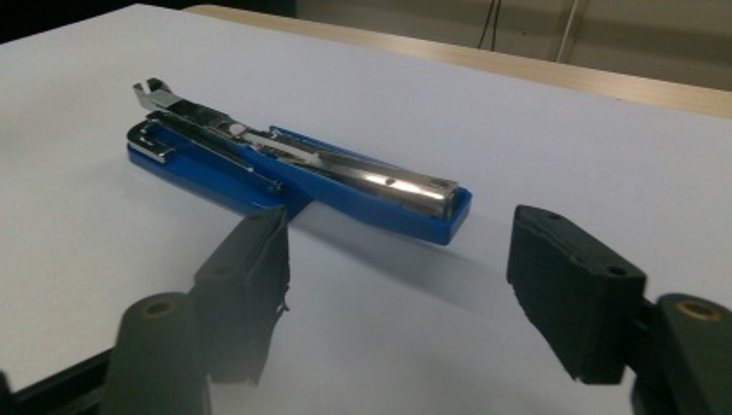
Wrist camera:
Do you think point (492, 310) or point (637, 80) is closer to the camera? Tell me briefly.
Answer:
Between point (492, 310) and point (637, 80), the lens is nearest to point (492, 310).
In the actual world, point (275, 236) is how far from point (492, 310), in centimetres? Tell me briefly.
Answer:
The 3D distance between point (275, 236) and point (492, 310) comes to 10.2 cm.
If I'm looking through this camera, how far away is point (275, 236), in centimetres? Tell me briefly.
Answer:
The distance from the camera to point (275, 236) is 8.7 cm.
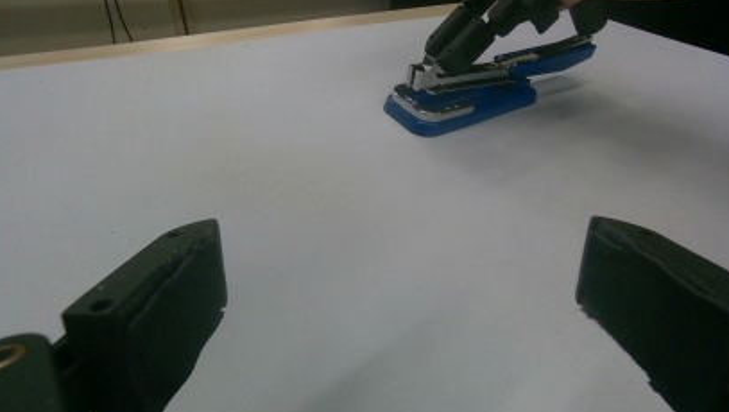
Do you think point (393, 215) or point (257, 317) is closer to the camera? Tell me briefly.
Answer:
Between point (393, 215) and point (257, 317), the lens is nearest to point (257, 317).
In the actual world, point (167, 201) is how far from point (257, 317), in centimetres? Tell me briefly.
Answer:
The 3D distance between point (167, 201) and point (257, 317) comes to 9.5 cm.
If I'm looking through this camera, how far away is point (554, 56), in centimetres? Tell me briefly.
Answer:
The distance from the camera to point (554, 56) is 34.0 cm.
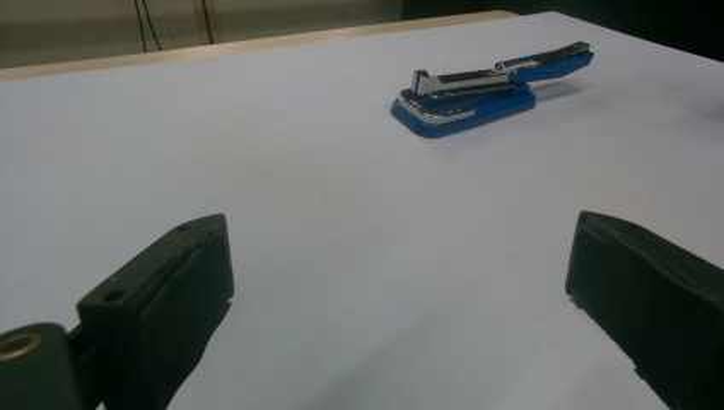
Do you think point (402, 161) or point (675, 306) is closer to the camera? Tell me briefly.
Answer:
Between point (402, 161) and point (675, 306), the lens is nearest to point (675, 306).
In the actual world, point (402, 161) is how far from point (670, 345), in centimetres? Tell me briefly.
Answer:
The 3D distance between point (402, 161) and point (670, 345) comes to 20.7 cm.
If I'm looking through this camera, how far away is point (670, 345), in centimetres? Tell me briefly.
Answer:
The distance from the camera to point (670, 345) is 6.7 cm.
